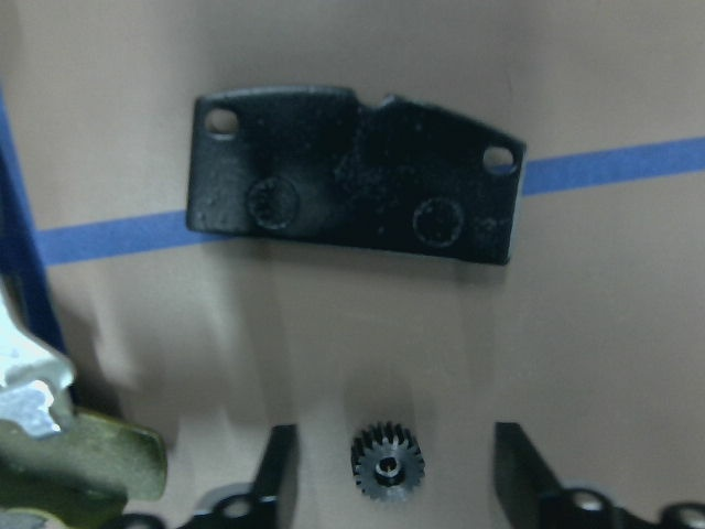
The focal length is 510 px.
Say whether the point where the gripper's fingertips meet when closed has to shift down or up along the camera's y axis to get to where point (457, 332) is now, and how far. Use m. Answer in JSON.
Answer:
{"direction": "up", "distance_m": 0.037}

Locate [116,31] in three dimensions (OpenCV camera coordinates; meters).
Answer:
(-0.062, -0.061, 0.133)

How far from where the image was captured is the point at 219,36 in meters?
0.136

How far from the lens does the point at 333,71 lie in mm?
140

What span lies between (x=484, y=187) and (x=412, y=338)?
0.049 m

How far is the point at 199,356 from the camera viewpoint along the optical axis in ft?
0.490

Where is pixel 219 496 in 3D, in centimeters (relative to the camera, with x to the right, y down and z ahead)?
(-4.2, 7.1, 15.7)

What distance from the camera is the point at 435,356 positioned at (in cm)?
15.7

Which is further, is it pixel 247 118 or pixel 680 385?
pixel 680 385

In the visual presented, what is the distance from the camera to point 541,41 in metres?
0.144

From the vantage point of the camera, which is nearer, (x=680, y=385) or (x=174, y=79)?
(x=174, y=79)

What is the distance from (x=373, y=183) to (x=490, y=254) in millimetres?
38

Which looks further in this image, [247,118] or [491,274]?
[491,274]

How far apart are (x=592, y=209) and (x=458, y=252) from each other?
1.83 inches

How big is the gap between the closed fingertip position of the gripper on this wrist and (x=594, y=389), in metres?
0.067

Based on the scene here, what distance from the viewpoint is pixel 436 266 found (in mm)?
152

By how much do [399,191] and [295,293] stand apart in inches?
1.66

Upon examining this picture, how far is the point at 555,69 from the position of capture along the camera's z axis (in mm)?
146

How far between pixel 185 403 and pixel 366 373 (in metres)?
0.054

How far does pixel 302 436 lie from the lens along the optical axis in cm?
15.7

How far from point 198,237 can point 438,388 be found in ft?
0.279

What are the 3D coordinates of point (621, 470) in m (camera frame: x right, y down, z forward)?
(0.089, 0.068, 0.170)

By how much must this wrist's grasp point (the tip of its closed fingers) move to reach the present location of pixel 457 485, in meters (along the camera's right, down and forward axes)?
(0.021, 0.013, 0.005)

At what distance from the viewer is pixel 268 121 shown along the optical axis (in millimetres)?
131

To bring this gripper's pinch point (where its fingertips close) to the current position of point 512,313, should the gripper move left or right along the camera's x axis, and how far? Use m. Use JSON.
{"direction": "right", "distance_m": 0.036}
